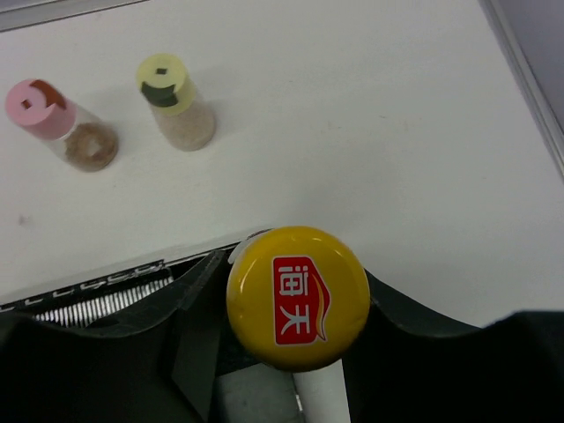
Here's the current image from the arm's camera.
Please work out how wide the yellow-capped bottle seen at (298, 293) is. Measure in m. 0.034 m.
